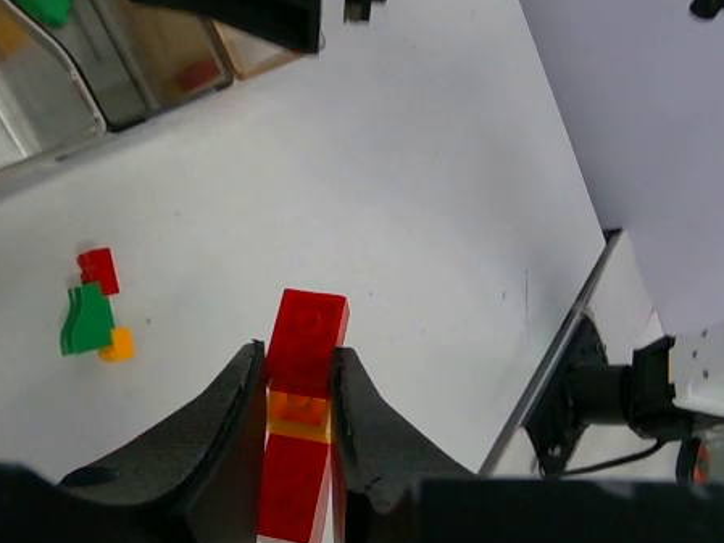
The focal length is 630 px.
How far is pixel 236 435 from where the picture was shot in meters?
0.090

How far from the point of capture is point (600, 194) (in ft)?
2.801

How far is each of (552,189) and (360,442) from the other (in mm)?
690

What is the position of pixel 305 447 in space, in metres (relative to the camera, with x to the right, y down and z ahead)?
(-0.014, 0.043, 0.153)

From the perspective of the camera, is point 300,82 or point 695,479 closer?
point 300,82

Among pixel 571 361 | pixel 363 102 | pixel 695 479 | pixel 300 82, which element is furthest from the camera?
pixel 695 479

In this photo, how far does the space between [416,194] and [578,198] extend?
1.094 ft

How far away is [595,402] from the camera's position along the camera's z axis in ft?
2.113

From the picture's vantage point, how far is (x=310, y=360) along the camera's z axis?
0.146 m

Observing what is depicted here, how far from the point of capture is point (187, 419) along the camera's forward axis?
9.5cm

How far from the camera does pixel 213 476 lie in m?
0.074

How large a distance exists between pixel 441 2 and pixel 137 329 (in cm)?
44.4

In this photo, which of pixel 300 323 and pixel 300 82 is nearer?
pixel 300 323

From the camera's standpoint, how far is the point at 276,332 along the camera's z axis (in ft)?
0.489

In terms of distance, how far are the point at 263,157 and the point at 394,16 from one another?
216mm

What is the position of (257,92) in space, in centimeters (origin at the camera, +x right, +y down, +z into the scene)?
(-6.9, -11.8, 41.4)

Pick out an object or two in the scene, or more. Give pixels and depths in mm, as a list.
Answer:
- red lego [307,326]: 150 mm

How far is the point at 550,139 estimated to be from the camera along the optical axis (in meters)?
0.747
